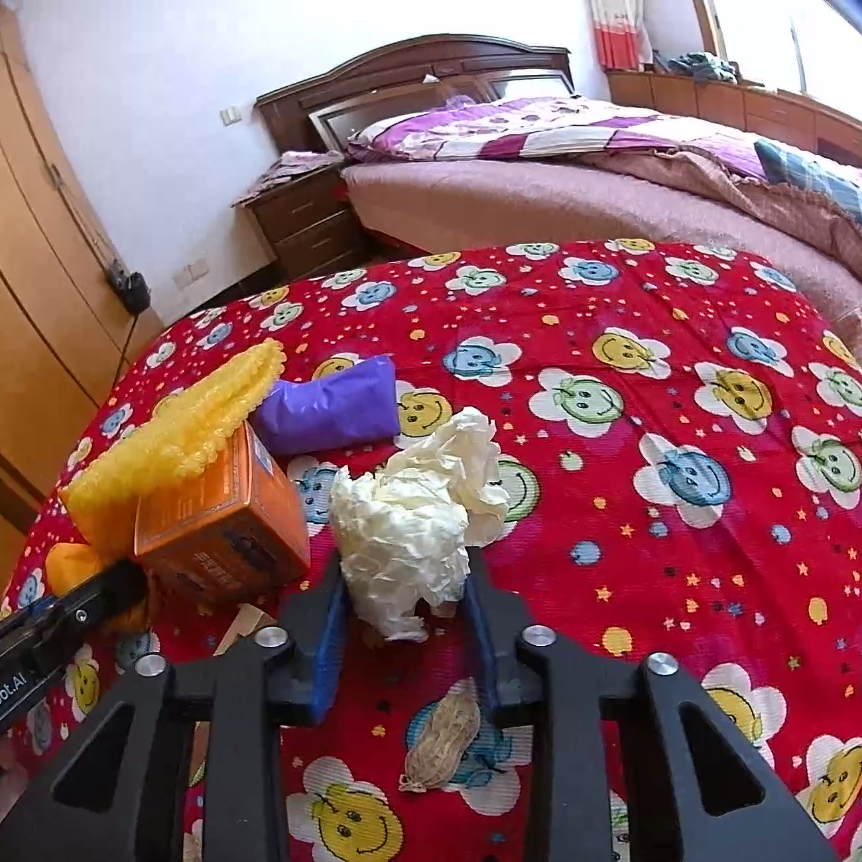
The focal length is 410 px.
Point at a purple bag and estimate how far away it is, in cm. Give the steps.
Location: (331, 404)
Edges: (319, 377), (332, 450)
Size in pixels = √((332 − 319)² + (450 − 377)²) = 74 px
Real size ≈ 3.2 cm
Distance from the camera = focal length × real size ÷ size in pixels = 410 × 3.2 ÷ 74 = 17.7 cm
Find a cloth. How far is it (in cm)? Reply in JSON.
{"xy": [684, 412], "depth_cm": 13.7}
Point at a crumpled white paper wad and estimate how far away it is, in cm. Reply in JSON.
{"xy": [412, 523], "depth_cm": 9.9}
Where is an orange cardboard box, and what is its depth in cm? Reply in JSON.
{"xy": [226, 523], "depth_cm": 11.3}
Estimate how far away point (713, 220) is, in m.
0.45
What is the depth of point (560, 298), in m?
0.21
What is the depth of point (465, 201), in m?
0.91
